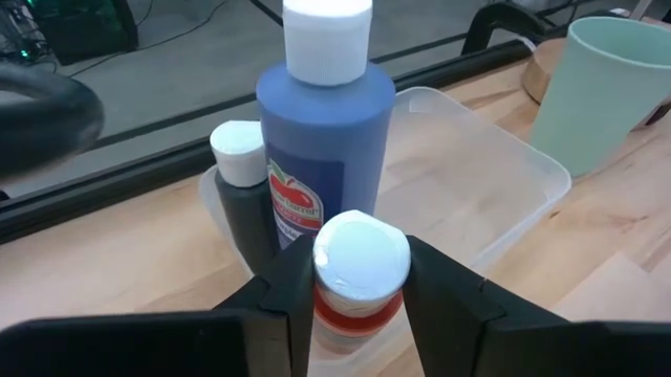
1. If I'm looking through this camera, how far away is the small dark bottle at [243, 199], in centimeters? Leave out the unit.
15.7
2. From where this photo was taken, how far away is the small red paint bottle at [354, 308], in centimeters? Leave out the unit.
8.8
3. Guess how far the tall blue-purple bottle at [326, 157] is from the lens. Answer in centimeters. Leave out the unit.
11.0
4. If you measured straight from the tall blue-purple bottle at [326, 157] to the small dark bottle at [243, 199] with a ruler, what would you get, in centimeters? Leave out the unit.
6.3
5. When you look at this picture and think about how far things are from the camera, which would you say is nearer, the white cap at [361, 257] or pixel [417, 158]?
white cap at [361, 257]
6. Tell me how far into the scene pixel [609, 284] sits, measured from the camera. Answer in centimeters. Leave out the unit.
22.3
